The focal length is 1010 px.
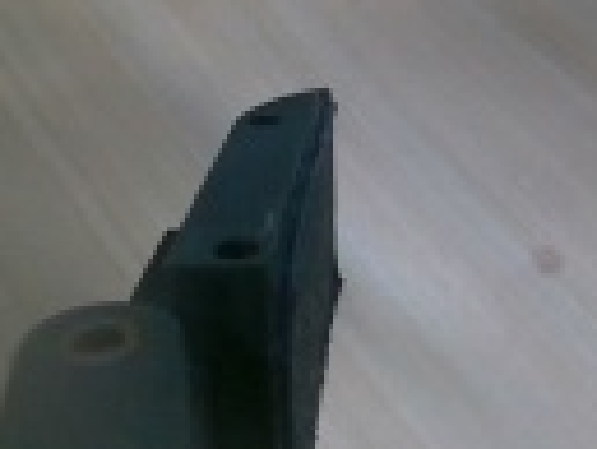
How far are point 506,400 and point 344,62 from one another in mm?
96

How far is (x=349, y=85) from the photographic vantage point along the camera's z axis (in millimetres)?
234

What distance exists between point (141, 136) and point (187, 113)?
0.01m

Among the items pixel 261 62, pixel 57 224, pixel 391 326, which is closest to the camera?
pixel 391 326

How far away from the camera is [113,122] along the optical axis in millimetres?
237

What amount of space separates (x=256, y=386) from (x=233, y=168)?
21mm

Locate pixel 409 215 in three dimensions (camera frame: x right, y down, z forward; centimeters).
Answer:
(2.3, -0.2, 20.9)

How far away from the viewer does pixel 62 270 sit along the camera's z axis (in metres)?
0.21

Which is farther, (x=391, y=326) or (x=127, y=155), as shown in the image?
(x=127, y=155)

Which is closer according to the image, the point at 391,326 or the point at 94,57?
the point at 391,326

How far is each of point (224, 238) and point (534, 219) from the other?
0.14m

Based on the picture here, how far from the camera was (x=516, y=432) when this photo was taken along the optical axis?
0.579 ft

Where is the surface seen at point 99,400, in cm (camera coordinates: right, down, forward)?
(-1.2, 1.1, 6.5)

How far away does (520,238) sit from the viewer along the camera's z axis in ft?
0.66

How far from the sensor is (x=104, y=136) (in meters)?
0.23

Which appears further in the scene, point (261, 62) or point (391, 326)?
point (261, 62)

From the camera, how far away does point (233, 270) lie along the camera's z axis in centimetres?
7.3

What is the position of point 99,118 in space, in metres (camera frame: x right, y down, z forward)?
(-0.045, -0.025, 0.239)

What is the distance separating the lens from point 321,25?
24.9 cm

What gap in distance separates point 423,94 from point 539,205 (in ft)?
0.14

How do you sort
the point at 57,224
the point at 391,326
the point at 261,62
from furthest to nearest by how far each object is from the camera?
the point at 261,62 → the point at 57,224 → the point at 391,326

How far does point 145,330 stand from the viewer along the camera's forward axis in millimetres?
71

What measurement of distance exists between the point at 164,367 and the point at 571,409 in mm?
126
